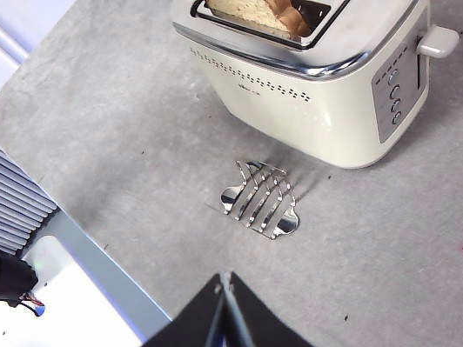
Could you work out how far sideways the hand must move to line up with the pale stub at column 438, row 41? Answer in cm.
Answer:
Just about 17.8 centimetres to the right.
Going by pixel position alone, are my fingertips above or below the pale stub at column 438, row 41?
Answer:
In the 2D image, the fingertips are below the pale stub at column 438, row 41.
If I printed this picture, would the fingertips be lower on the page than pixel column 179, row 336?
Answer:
No.
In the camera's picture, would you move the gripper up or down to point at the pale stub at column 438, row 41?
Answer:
Looks like up.
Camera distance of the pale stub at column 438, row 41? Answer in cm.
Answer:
It's about 33.0 centimetres away.
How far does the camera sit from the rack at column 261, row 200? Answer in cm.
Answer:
Somewhere near 48.7 centimetres.
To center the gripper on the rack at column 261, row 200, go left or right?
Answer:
Right, as far as I can tell.
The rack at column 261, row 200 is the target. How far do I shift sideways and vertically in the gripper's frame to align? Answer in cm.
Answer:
It's 4.5 centimetres to the right and 9.6 centimetres down in the gripper's frame.
